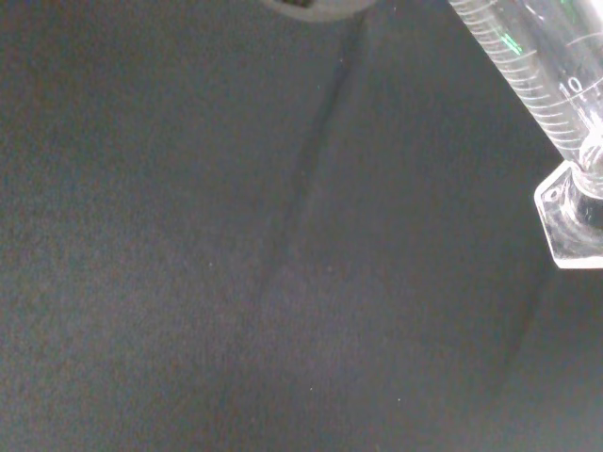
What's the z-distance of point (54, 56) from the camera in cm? 24 cm.
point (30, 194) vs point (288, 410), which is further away Point (288, 410).
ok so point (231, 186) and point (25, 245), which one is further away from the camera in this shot Point (231, 186).
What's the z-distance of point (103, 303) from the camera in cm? 28 cm.
